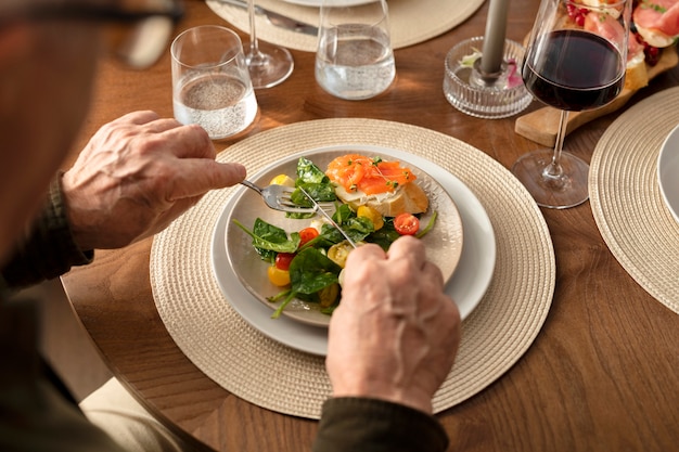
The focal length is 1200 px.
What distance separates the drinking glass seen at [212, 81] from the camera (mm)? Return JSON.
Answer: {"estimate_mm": 1247}
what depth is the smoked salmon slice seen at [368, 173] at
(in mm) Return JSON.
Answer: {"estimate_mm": 1137}
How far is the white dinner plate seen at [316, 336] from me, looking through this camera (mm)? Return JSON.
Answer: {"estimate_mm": 1049}
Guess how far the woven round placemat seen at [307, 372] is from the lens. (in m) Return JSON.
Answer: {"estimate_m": 1.04}
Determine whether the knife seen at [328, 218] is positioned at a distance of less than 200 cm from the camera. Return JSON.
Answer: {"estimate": true}
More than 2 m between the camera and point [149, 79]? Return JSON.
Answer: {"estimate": false}
